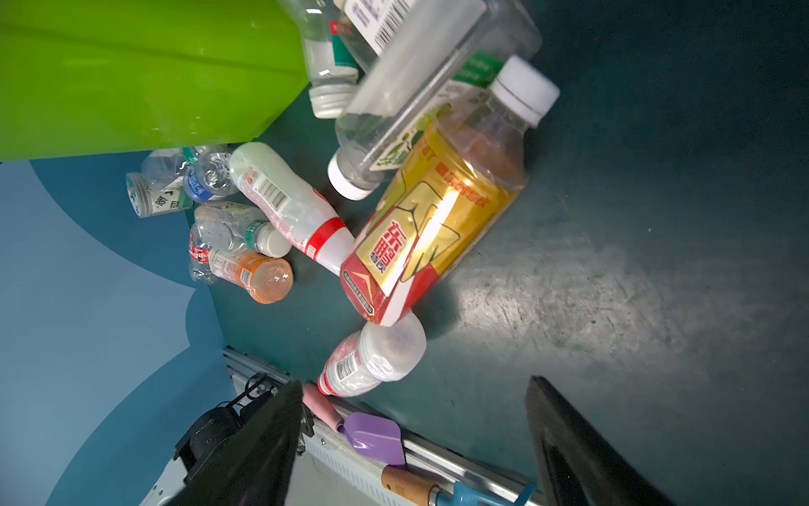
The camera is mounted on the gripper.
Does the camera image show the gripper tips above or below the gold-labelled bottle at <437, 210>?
The gripper tips appear below the gold-labelled bottle at <437, 210> in the camera image.
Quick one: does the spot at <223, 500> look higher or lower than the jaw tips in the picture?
In the picture, the spot at <223, 500> appears lower than the jaw tips.
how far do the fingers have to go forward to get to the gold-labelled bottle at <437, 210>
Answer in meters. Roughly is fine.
Along where the gripper points, the separation between its tips and the gold-labelled bottle at <437, 210> is 0.08 meters.
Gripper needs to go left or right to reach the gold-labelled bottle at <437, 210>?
Aligning the TCP with the gold-labelled bottle at <437, 210> requires a shift to the right.
